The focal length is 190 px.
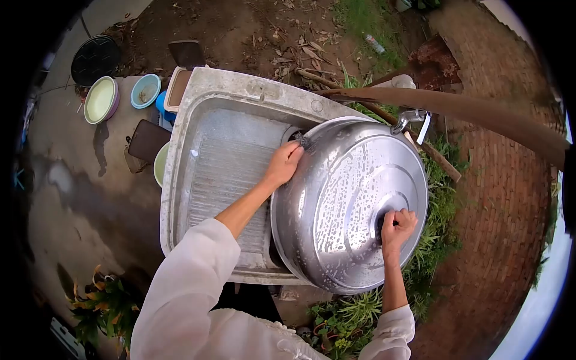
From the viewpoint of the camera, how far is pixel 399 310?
301 mm

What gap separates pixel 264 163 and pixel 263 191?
0.548ft

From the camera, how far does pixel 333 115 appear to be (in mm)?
488

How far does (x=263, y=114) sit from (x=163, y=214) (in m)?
0.389

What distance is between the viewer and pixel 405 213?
0.375 m

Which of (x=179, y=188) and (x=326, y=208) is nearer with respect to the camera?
(x=326, y=208)

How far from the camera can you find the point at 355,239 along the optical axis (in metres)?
0.405

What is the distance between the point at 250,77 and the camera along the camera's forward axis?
40.4 cm

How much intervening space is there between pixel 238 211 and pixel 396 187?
1.244 ft

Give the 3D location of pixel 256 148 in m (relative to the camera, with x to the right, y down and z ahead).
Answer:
(-0.113, -0.125, 0.521)

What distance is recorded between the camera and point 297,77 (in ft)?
4.253

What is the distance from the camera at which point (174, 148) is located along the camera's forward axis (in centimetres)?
37.3

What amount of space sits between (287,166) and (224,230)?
197mm

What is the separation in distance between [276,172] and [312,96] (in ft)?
0.800

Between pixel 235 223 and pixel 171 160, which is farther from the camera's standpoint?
pixel 171 160

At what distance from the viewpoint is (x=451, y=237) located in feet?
4.012

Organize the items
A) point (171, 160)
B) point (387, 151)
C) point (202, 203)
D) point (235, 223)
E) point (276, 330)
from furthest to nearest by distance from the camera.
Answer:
point (202, 203) → point (387, 151) → point (171, 160) → point (235, 223) → point (276, 330)

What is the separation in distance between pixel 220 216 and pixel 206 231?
52 millimetres

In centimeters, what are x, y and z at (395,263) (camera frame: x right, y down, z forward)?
(23.5, 16.9, 36.4)

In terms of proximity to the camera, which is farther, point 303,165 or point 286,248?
point 286,248

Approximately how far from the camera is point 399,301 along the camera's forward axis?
31.3 cm

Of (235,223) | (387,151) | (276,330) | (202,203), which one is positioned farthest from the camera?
(202,203)

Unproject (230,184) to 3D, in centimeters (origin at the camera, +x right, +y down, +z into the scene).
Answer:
(-18.0, -1.8, 49.2)
